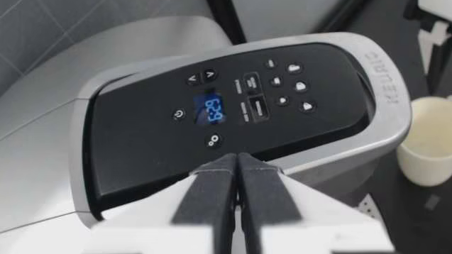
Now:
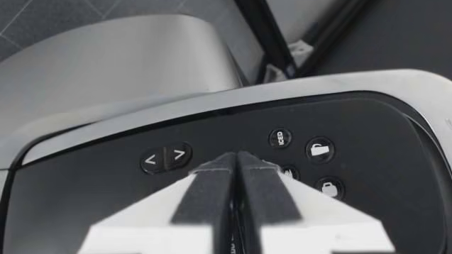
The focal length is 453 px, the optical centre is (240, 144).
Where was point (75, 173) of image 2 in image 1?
[139, 93]
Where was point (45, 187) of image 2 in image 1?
[118, 103]
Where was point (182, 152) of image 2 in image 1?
[212, 73]
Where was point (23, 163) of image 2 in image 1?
[100, 94]
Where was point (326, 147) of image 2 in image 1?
[297, 68]
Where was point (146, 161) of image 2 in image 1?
[189, 79]
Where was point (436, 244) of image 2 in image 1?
[360, 110]
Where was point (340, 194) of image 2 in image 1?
[306, 89]
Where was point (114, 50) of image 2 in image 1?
[156, 34]
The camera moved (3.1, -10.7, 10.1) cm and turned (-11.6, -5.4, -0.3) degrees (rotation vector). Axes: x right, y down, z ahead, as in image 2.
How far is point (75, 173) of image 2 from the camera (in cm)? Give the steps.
Match in image 1: (139, 93)
Lens distortion: small
With the camera's turn undone = (139, 93) rotated by (11.6, 5.4, 0.3) degrees = (180, -2)
Disparity in y = -2 - 173 = -175 px
Pixels from centre = -2 - 144 = -146 px
Depth = (focal length * move down - pixels from centre * move ahead) / disparity = (453 * (-10.7) - (-146) * 10.1) / (-175) = (-4847.1 - (-1474.6)) / (-175) = -3372.5 / (-175) = 19.3 cm
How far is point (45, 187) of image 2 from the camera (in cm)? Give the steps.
Match in image 1: (118, 103)
Lens distortion: small
With the camera's turn undone = (118, 103) rotated by (11.6, 5.4, 0.3) degrees = (159, 9)
Disparity in y = 9 - 187 = -178 px
Pixels from centre = 9 - 144 = -135 px
Depth = (focal length * move down - pixels from centre * move ahead) / disparity = (453 * (-10.7) - (-135) * 10.1) / (-178) = (-4847.1 - (-1363.5)) / (-178) = -3483.6 / (-178) = 19.6 cm
